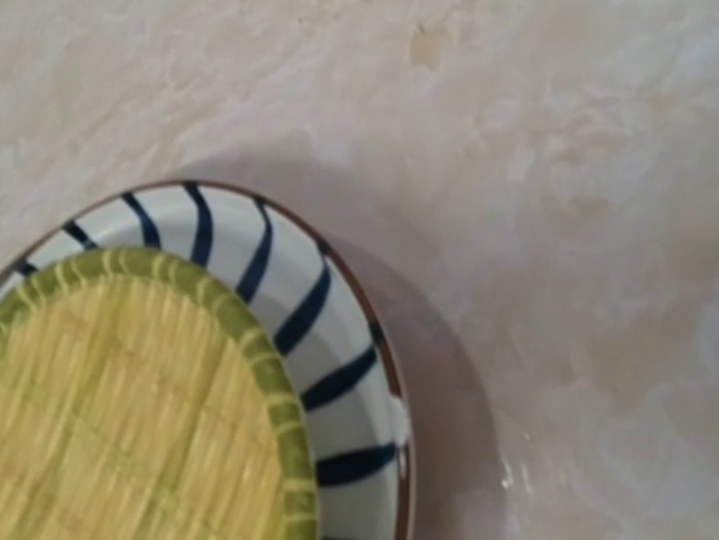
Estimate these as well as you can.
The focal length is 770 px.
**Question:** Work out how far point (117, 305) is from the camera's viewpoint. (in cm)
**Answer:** That's 23.2 centimetres.

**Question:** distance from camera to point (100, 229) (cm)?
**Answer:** 27.2 centimetres or so.

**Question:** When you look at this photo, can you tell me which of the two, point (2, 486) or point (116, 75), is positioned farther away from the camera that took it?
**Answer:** Point (116, 75) sits farther back.

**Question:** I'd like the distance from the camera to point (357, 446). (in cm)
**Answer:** Estimated at 20.3 centimetres.

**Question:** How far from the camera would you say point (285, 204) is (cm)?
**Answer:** It's about 27.9 centimetres away.

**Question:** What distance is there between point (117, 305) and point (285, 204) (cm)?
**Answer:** Approximately 7.6 centimetres.

